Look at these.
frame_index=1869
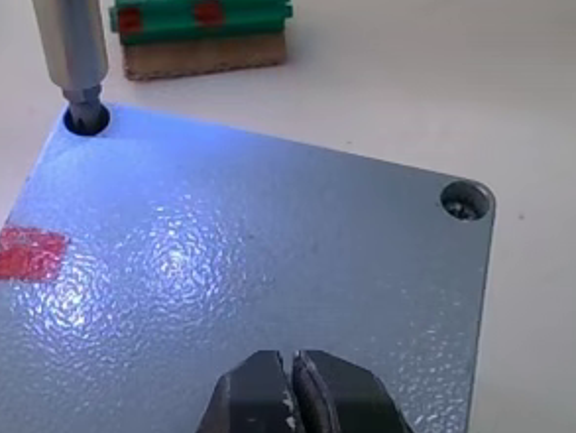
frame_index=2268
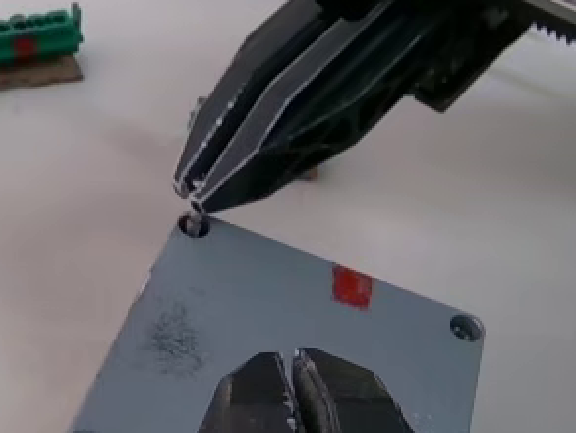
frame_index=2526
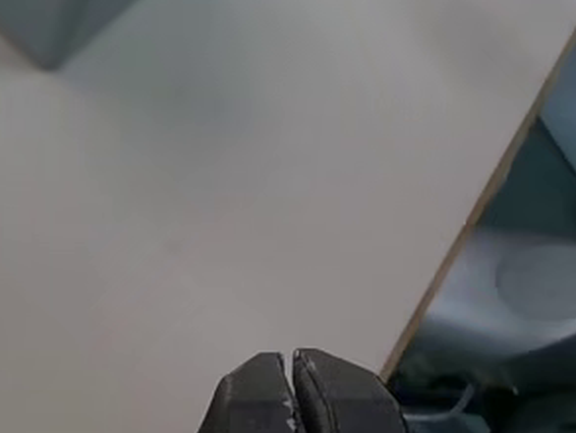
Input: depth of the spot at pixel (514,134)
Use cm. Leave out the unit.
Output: 25.4
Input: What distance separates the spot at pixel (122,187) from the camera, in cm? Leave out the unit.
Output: 17.3
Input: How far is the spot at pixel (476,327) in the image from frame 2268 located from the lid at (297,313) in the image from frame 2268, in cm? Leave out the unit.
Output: 4.3
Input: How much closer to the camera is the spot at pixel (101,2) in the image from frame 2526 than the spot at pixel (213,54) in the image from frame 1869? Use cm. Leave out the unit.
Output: 4.8
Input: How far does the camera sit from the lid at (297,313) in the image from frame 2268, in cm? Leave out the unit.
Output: 17.0
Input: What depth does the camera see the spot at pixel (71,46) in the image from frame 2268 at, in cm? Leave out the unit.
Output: 28.4
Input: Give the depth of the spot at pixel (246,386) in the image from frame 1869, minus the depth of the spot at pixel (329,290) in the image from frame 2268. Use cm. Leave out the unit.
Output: -9.0
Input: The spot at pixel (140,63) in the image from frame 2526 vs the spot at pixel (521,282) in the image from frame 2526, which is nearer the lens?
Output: spot at pixel (140,63) in the image from frame 2526
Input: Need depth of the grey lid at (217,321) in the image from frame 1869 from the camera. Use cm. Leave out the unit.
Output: 11.0
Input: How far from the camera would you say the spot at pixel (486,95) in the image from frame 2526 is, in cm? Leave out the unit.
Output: 25.5
